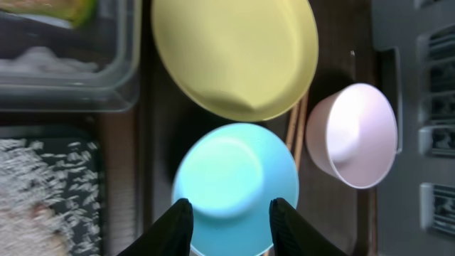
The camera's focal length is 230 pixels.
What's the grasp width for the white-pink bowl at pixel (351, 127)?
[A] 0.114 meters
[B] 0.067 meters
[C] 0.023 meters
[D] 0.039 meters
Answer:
A
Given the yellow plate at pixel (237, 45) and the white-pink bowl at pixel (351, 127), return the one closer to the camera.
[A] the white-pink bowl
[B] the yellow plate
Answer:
B
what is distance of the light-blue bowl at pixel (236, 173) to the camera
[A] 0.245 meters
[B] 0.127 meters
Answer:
A
